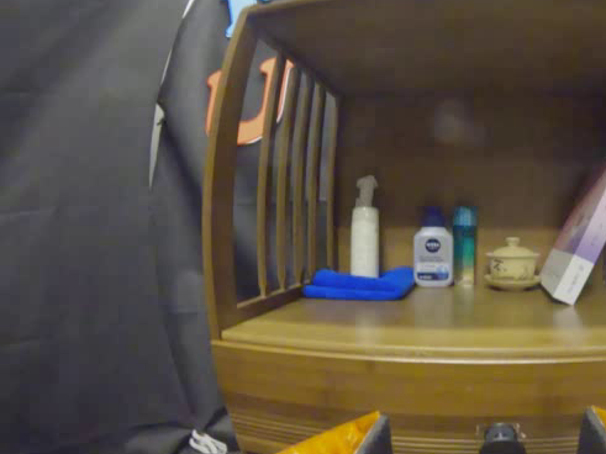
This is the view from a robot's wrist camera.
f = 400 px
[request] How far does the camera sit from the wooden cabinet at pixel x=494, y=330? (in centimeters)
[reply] 32.9
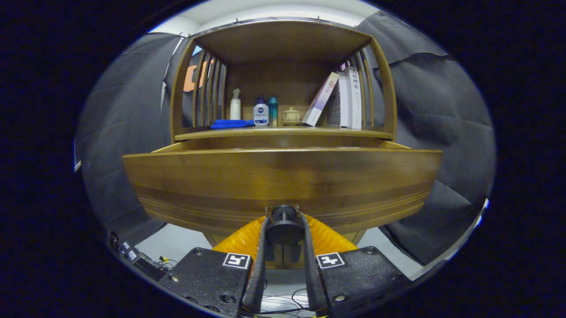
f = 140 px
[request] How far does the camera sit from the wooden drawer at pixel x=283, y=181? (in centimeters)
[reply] 13.3
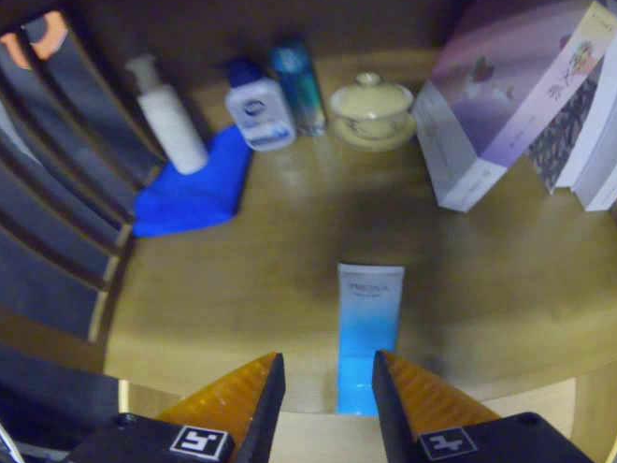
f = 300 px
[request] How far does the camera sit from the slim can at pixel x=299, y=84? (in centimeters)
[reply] 27.5
